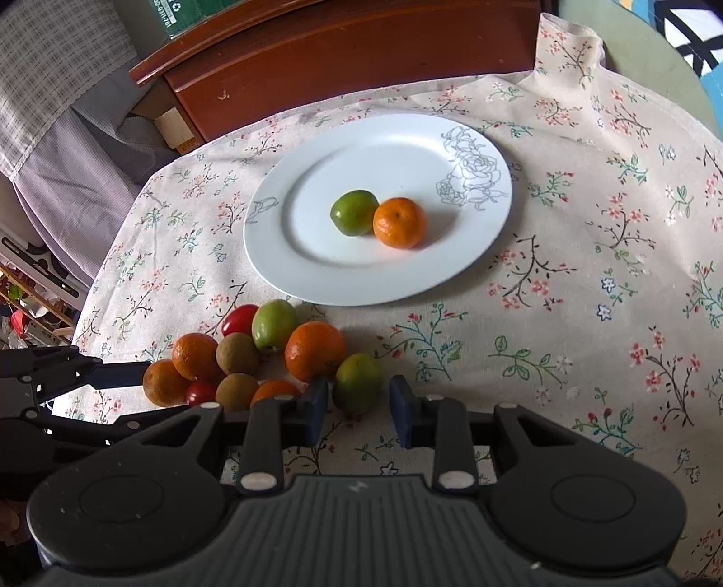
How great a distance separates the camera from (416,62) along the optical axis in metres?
0.29

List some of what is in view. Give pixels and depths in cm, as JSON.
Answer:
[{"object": "green fruit", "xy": [355, 212], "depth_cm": 20.9}, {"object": "white plate", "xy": [294, 253], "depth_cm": 23.0}, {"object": "small orange", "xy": [399, 222], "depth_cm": 19.2}, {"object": "yellow-green fruit", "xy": [358, 382], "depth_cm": 15.7}]

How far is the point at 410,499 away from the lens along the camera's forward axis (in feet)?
0.17

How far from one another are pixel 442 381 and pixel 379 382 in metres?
0.03

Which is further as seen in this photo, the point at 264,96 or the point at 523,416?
the point at 264,96

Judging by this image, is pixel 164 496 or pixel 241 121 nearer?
pixel 164 496

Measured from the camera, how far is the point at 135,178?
48.8cm

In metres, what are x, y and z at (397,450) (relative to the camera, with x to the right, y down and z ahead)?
(0.019, 0.071, 0.152)

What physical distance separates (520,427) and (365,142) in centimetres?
27.4

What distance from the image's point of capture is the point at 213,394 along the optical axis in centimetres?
18.3

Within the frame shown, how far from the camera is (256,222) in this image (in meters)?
0.25

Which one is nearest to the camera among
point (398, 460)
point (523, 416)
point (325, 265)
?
point (523, 416)

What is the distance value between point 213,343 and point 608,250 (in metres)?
0.26

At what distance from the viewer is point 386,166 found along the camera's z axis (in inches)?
10.14

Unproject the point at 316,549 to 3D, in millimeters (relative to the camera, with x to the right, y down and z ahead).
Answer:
(-6, 37, 41)

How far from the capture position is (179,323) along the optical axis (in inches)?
9.49

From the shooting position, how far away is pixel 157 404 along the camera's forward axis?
0.19 m

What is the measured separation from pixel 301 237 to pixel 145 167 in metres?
0.48
